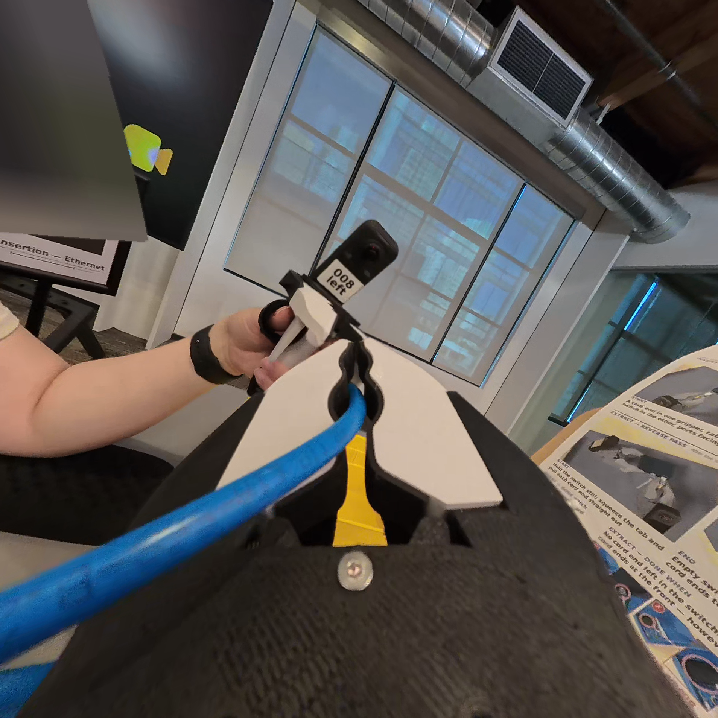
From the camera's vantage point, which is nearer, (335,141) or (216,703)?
(216,703)

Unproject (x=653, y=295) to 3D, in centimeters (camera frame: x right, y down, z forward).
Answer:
(354.7, -76.1, 364.9)

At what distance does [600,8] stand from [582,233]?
66.78 inches

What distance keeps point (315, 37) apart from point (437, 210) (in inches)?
64.20

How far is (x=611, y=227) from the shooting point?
3.00 metres

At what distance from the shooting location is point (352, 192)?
273.7 cm

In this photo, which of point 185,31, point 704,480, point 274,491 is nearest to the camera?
point 274,491

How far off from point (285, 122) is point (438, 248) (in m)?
1.71

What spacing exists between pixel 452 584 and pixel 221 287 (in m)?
2.99

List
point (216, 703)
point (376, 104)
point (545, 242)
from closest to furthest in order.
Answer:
1. point (216, 703)
2. point (376, 104)
3. point (545, 242)

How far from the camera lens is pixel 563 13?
6.979ft

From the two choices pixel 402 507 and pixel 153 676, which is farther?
pixel 402 507

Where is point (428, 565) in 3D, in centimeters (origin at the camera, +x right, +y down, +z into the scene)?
(1.2, 3.5, 5.1)

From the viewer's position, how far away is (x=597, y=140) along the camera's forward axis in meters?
2.20

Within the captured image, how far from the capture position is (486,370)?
137.74 inches

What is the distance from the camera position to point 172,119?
114.0cm

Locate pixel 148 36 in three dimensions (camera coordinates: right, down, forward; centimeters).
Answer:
(-73.7, -112.7, 106.4)

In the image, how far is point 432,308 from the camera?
318.8cm

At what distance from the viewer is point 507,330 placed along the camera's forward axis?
341.7 cm

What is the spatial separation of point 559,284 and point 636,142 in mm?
1282

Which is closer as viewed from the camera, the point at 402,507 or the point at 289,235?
the point at 402,507

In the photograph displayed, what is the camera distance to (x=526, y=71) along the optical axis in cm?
187.5

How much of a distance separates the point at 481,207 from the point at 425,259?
736mm
